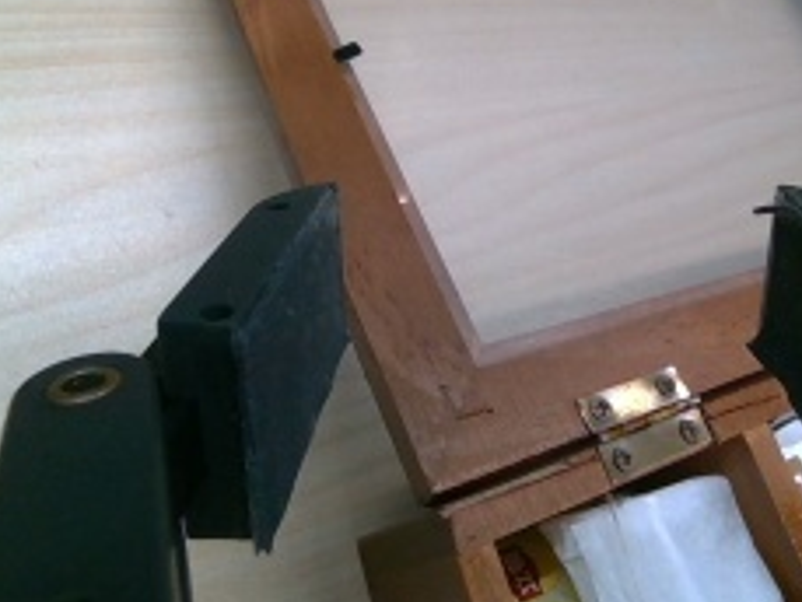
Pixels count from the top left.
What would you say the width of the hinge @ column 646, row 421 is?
The width of the hinge @ column 646, row 421 is 0.6 inches.
